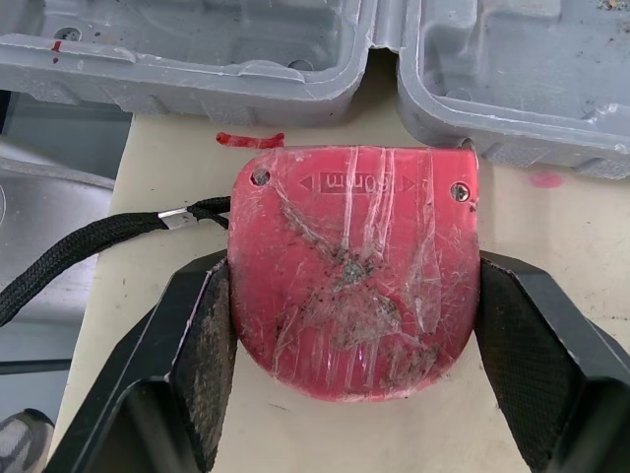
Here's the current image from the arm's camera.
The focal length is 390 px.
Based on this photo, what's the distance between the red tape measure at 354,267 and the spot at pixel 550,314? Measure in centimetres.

Best guess: 3.9cm.

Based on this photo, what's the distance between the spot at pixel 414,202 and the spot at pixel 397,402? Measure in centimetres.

Best guess: 5.0cm.

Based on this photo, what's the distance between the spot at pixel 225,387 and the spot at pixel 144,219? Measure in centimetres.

Best guess: 5.2cm.

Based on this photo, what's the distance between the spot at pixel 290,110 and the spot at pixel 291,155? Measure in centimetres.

Best guess: 1.6cm.

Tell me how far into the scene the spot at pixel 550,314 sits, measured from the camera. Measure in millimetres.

Around 65mm.

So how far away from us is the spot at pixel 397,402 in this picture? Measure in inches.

The spot at pixel 397,402 sits about 3.7in away.

